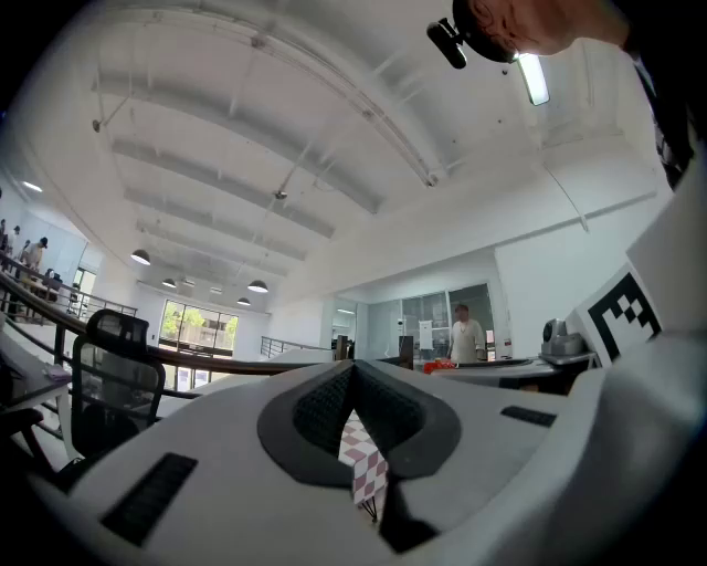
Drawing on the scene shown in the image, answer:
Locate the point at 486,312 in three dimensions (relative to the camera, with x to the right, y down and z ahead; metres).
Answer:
(2.834, 0.664, 2.929)

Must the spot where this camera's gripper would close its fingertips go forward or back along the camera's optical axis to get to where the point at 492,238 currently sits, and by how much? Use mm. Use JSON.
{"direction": "forward", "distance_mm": 1395}

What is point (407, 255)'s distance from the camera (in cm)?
233.8

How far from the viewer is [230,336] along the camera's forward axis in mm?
5176

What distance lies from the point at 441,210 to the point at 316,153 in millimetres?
2019

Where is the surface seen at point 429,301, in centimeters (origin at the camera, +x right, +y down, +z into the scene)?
(188.0, 49.8, 384.1)

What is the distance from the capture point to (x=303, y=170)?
2.23 m

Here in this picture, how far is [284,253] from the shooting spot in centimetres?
451.6

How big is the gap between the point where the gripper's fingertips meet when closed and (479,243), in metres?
2.12

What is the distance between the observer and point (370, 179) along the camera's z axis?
253.1 centimetres

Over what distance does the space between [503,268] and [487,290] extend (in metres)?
0.64

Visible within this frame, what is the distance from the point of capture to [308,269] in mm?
4493

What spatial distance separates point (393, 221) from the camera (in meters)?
2.73

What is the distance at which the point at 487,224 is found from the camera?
1567mm

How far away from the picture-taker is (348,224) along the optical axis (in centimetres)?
373.5

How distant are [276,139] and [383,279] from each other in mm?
2701

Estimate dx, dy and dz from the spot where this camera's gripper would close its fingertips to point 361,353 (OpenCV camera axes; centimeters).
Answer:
(26.3, 199.1, 436.6)

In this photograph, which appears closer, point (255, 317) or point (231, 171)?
point (231, 171)

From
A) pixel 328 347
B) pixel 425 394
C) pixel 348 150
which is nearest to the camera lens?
pixel 425 394

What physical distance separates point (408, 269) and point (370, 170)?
1667 millimetres

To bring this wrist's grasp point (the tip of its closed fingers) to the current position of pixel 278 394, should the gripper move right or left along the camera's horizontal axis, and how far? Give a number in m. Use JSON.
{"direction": "left", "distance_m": 0.040}

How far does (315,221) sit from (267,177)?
1.44 meters

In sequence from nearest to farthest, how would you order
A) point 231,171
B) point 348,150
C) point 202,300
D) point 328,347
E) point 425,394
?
point 425,394 → point 348,150 → point 231,171 → point 328,347 → point 202,300

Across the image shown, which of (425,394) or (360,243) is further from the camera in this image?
(360,243)

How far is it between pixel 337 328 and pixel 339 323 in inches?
6.72

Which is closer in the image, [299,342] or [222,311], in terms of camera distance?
[299,342]

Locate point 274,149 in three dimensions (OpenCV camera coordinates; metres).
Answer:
(-1.094, -1.852, 1.866)
